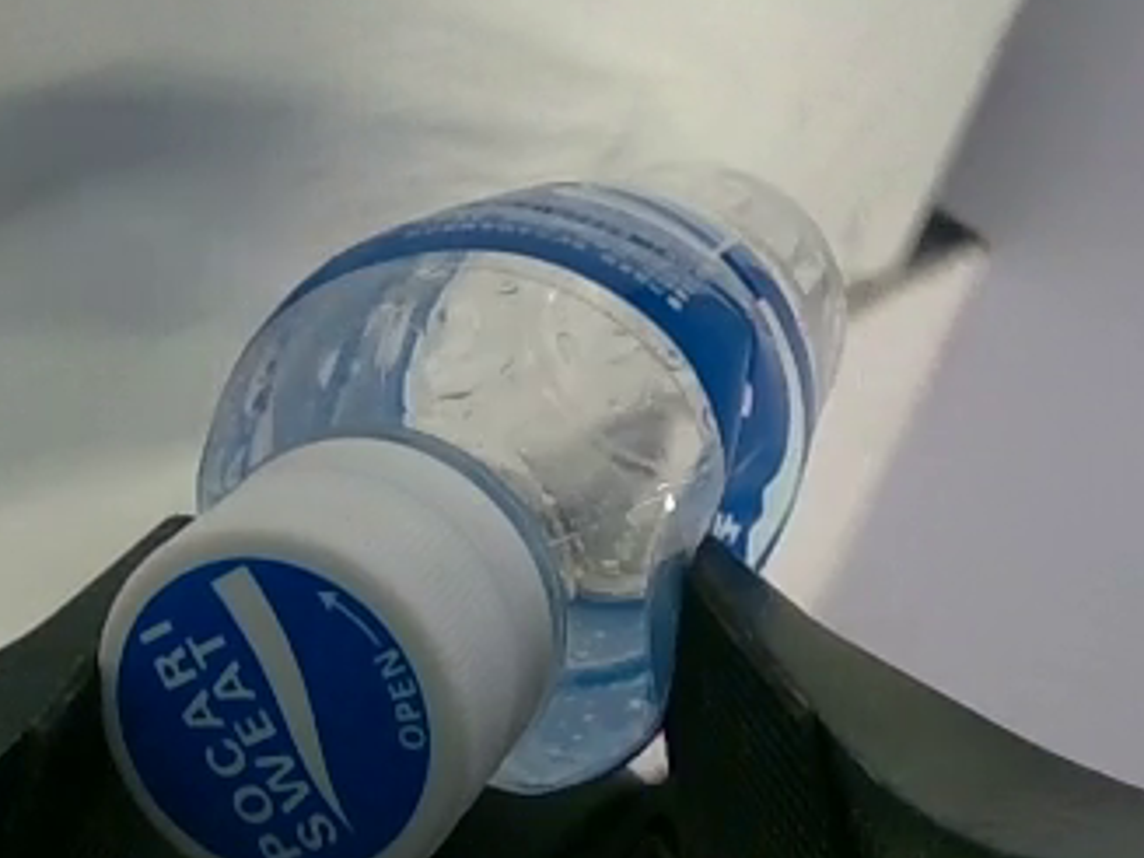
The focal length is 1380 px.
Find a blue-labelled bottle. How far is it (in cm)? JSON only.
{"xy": [288, 719], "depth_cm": 9.5}
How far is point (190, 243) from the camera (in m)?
0.220
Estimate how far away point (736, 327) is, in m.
0.151
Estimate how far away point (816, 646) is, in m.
0.105
